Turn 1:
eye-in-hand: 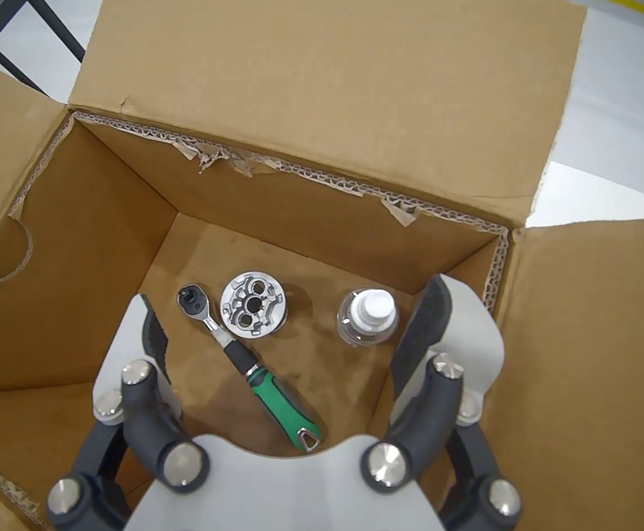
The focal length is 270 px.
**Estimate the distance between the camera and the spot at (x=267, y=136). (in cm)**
~15.0 cm

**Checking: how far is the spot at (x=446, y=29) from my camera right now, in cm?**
~13.6 cm

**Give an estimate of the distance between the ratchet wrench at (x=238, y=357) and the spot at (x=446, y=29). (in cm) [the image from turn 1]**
~28.3 cm

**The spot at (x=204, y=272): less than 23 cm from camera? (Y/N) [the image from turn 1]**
N

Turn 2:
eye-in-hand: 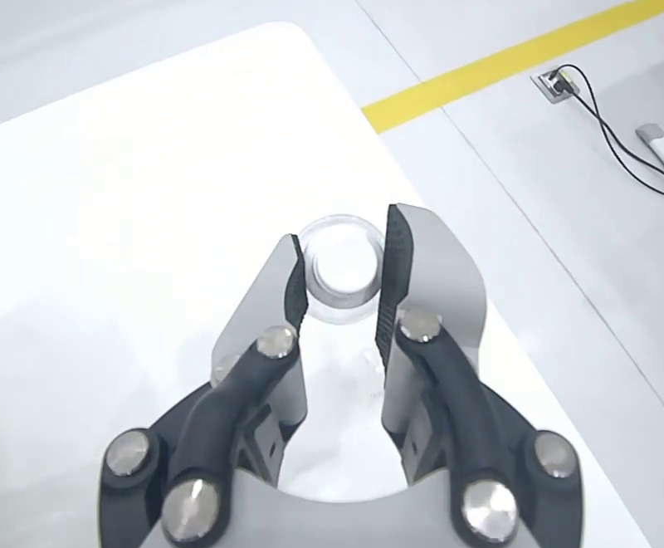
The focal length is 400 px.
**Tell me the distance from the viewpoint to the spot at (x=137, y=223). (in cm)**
~30.1 cm

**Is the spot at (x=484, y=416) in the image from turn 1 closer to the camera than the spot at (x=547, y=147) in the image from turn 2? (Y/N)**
Y

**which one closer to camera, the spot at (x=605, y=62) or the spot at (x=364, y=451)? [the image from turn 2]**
the spot at (x=364, y=451)

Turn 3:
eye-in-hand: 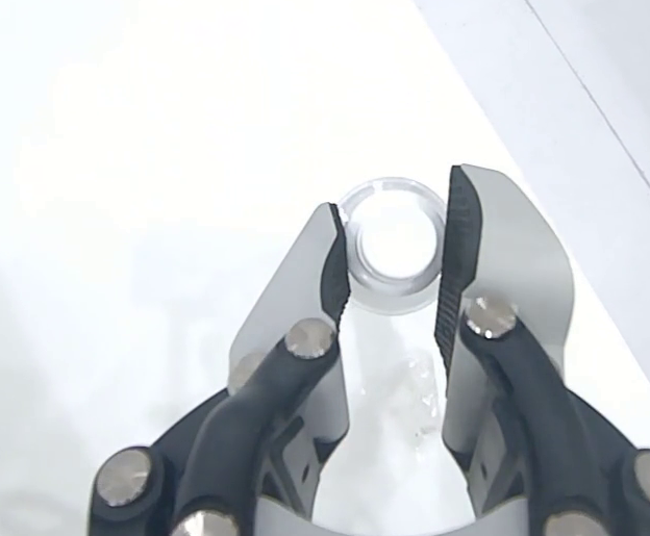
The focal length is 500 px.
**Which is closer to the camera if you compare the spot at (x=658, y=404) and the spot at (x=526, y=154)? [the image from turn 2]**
the spot at (x=658, y=404)

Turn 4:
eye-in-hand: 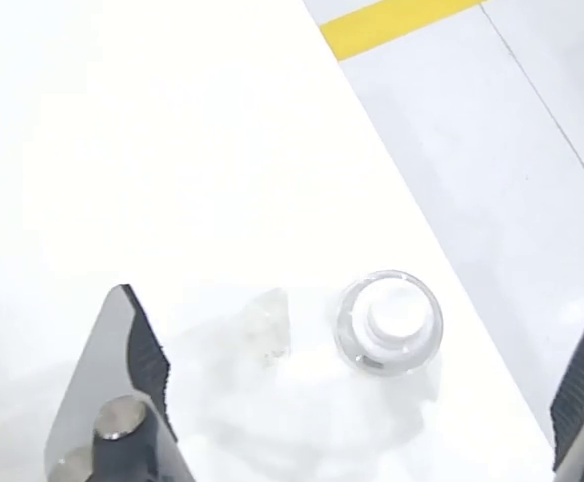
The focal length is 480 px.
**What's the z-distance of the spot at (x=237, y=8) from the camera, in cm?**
~30.7 cm

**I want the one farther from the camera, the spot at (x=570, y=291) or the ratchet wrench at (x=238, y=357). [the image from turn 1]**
the ratchet wrench at (x=238, y=357)

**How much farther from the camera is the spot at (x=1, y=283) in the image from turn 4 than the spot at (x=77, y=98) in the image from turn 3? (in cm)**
4.2 cm

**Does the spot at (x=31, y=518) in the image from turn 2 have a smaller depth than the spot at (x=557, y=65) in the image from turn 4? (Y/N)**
Y

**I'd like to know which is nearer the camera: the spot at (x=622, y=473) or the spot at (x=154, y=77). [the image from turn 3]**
the spot at (x=622, y=473)

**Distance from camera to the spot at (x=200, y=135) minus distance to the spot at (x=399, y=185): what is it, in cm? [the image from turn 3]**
~12.7 cm

